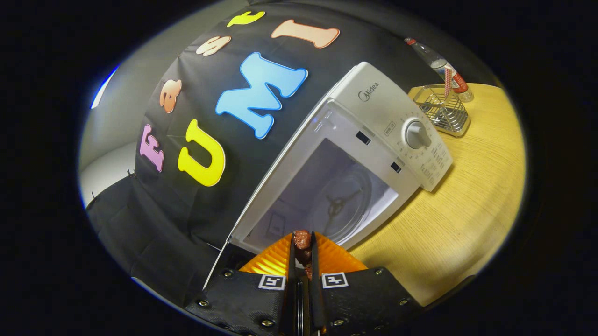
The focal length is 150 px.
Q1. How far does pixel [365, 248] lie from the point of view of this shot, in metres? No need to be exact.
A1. Approximately 0.25 m.

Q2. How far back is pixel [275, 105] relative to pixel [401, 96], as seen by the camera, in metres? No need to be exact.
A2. 0.38 m.

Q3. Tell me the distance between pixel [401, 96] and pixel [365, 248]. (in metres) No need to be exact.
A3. 0.29 m or so.

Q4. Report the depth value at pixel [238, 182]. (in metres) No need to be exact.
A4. Looks like 0.61 m.

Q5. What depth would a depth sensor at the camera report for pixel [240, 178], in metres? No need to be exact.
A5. I'd estimate 0.61 m.

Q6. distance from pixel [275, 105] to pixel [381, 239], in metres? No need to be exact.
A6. Close to 0.56 m.

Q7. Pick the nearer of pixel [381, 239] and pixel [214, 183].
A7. pixel [381, 239]

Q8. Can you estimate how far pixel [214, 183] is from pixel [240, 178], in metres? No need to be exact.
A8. Straight line: 0.15 m.

